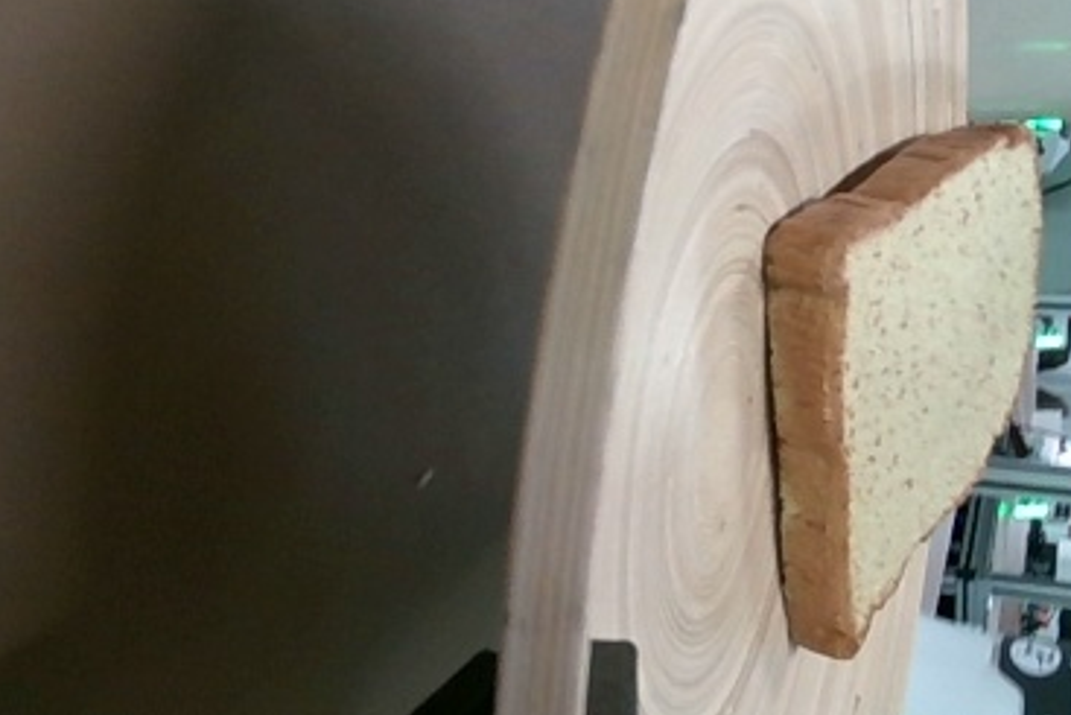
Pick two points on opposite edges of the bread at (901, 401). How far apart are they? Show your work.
Real size ≈ 9.7 cm
Opposite edges: (901, 144), (901, 576)
Apparent size = 576 − 144 = 432 px
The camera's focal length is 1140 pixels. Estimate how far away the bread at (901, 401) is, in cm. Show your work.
Depth = focal length × real size / apparent size = 1140 × 9.7 / 432 = 25.6 cm
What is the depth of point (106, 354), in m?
0.173
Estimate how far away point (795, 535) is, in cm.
23.0
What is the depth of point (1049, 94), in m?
0.816
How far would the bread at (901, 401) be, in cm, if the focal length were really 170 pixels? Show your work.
Depth = focal length × real size / apparent size = 170 × 9.7 / 432 = 3.8 cm
